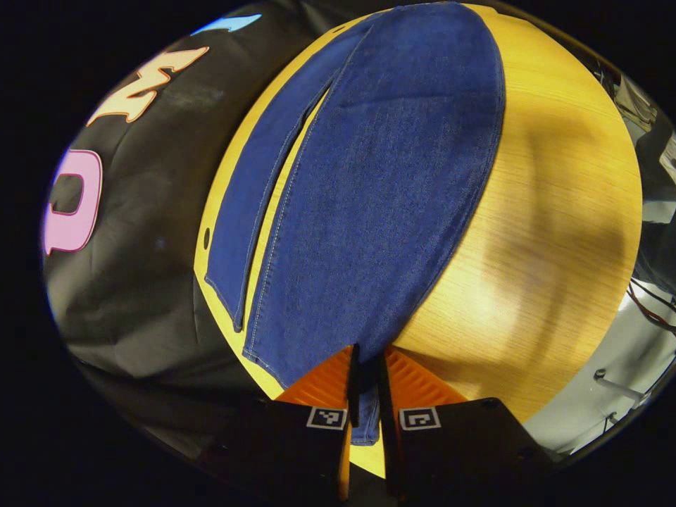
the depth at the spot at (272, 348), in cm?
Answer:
21.5
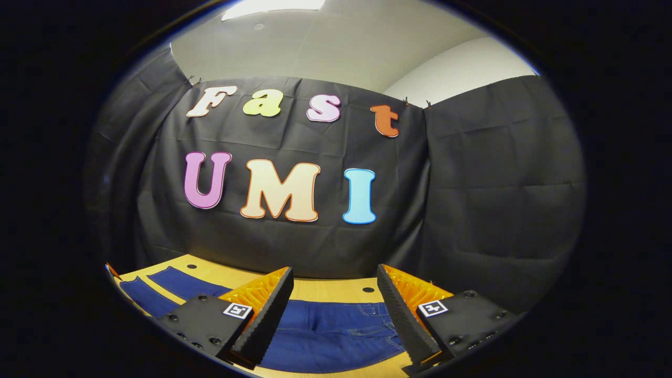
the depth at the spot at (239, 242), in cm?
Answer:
65.2
